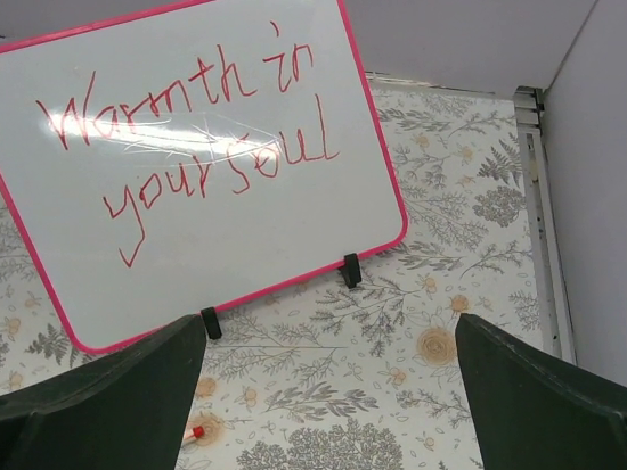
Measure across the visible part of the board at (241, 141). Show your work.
Physical span ≈ 34.7 cm
Endpoints: (11, 210), (372, 103)
Span in pixels = sqrt((372 - 11)^2 + (210 - 103)^2) = 377 px
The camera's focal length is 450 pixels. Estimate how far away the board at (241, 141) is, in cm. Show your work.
Depth = focal length * physical span / span in pixels = 450 * 34.7 / 377 = 41.4 cm
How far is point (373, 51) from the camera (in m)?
0.619
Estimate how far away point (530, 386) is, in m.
0.095
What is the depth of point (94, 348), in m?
0.417
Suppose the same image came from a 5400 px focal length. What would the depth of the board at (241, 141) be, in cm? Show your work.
Depth = focal length * physical span / span in pixels = 5400 * 34.7 / 377 = 497.0 cm
